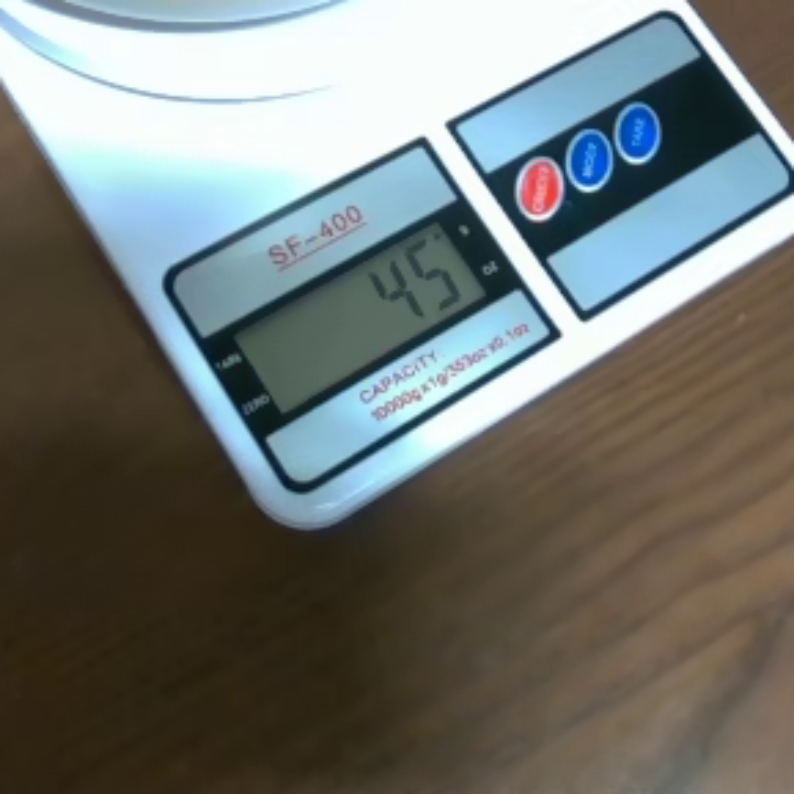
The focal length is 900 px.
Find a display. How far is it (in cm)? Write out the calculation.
Pixel: (410, 287)
Edges: (259, 375), (462, 255)
Size in pixels = sqrt((462 - 259)^2 + (375 - 255)^2) = 236 px
Real size ≈ 5.1 cm
Depth = focal length * real size / size in pixels = 900 * 5.1 / 236 = 19.4 cm
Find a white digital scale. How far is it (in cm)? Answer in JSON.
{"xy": [416, 182], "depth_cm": 19.7}
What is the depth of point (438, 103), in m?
0.20
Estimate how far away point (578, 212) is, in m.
0.20
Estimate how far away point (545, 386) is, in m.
0.19
